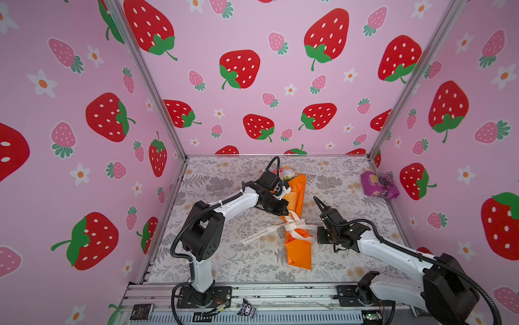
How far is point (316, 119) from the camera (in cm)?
109.0
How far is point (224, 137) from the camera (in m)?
1.174
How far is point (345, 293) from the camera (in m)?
0.759
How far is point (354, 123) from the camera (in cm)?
111.2
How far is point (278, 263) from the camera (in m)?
0.839
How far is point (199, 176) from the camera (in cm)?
113.6
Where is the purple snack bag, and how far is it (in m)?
(379, 185), 1.021 m
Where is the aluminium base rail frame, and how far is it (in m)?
(144, 303), 0.733 m
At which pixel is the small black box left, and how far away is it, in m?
(139, 311), 0.706 m
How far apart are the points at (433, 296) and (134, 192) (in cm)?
100.9
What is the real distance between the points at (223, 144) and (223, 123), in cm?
14.8
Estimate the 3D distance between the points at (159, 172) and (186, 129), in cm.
28.4
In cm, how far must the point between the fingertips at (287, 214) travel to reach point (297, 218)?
4.7
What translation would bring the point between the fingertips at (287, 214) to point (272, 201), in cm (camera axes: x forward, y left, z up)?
-9.9, 7.0, 6.9
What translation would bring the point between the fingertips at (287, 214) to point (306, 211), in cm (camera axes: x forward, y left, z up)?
11.1, -10.8, -1.0
